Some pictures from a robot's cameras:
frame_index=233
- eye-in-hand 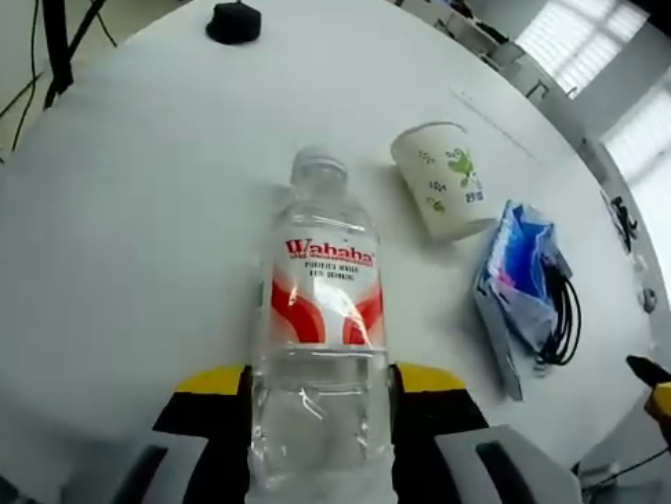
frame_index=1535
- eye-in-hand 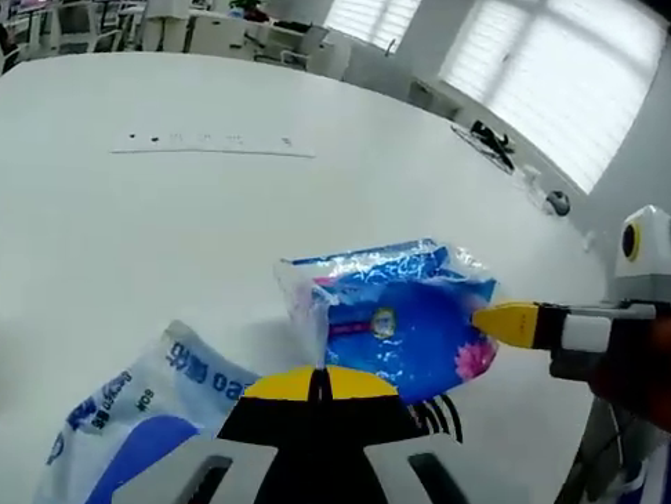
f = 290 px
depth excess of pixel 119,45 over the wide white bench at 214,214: 1219 mm.
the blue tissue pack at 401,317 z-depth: 157 mm.
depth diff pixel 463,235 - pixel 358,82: -1029 mm.
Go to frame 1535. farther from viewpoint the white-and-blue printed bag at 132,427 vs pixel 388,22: Pixel 388,22.
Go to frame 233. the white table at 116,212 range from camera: 134 mm.
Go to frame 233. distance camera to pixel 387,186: 234 mm.
